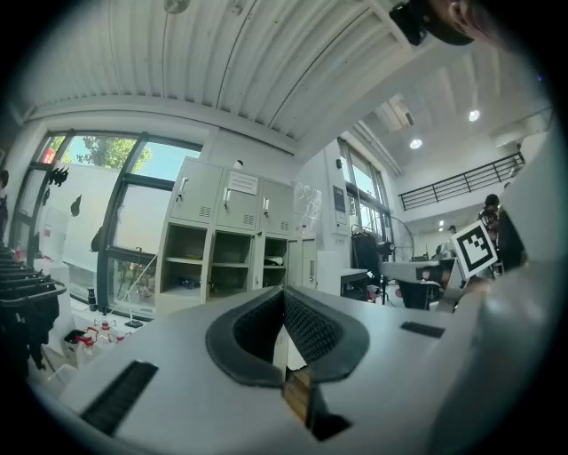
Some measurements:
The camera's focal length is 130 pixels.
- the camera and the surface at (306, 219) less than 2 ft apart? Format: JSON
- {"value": false}
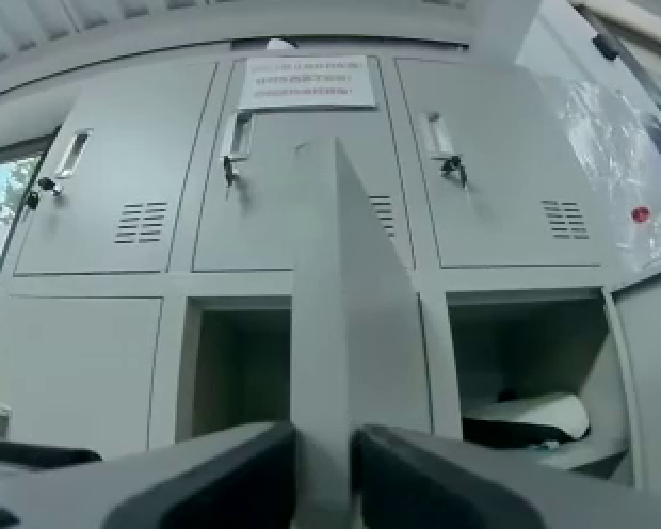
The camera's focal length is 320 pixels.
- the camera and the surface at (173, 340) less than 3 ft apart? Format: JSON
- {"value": true}
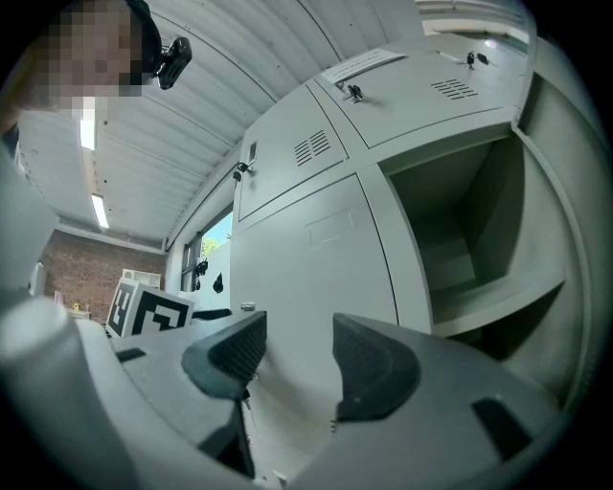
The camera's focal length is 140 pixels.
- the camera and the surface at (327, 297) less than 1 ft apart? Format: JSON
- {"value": true}
